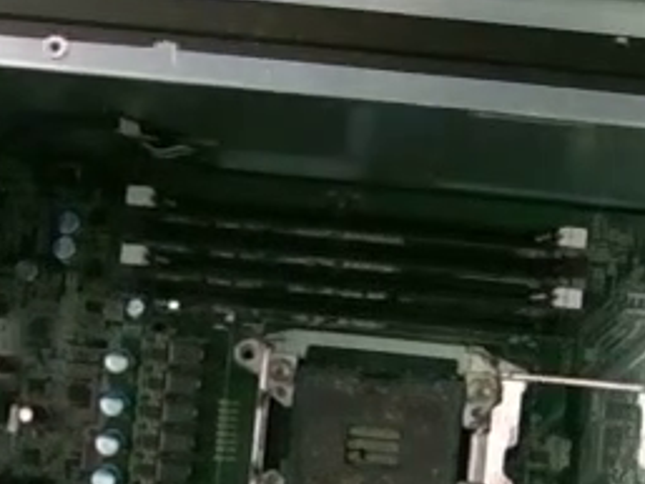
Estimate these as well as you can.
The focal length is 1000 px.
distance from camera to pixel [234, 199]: 35 centimetres
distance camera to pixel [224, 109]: 25 centimetres
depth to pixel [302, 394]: 34 centimetres
